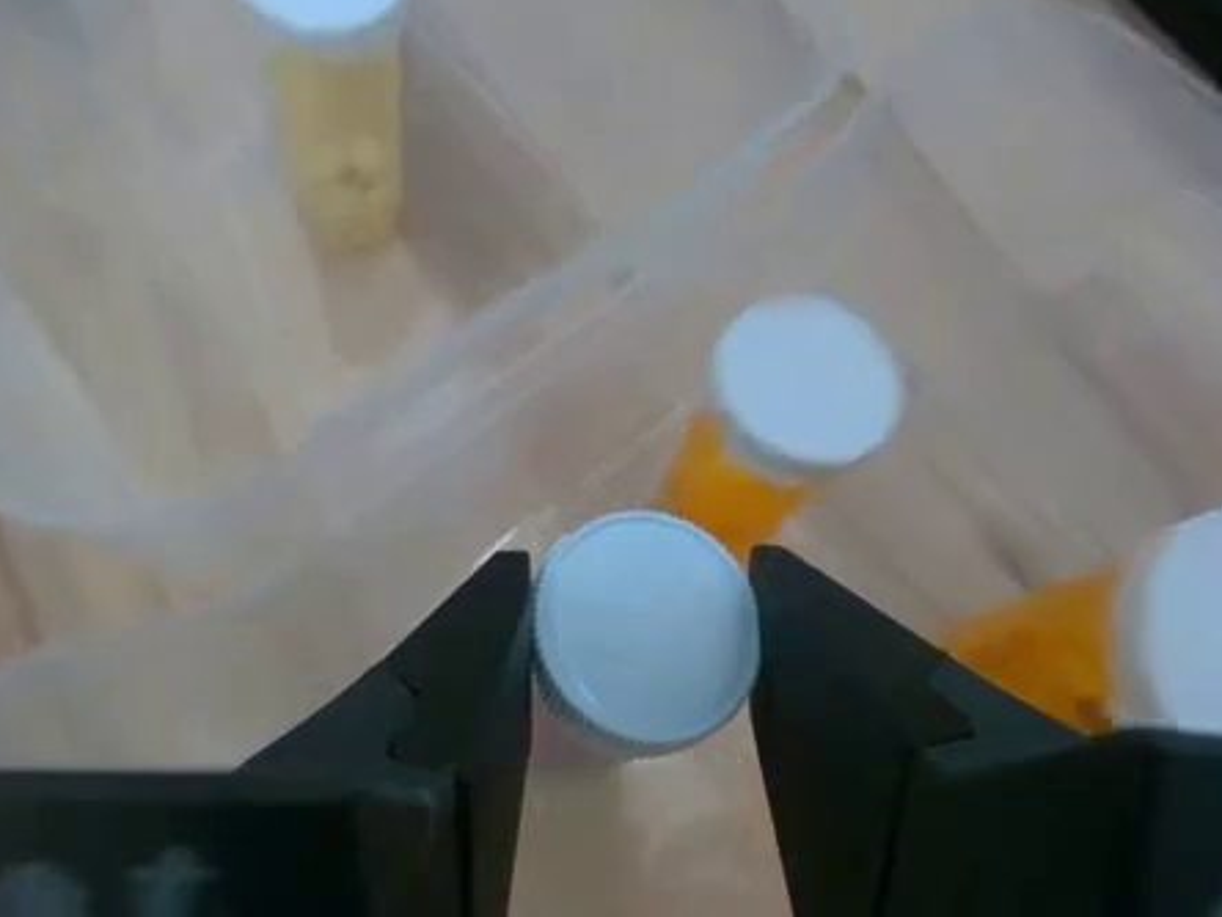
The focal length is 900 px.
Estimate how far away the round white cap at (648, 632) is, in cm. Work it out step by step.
Real span ~ 2.7 cm
Edges: (648, 513), (648, 753)
Span in pixels = 753 - 513 = 240 px
Distance from the camera = focal length * real span / span in pixels = 900 * 2.7 / 240 = 10.1 cm
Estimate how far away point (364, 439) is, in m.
0.189
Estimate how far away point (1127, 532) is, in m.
0.194
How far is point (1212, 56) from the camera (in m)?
0.253
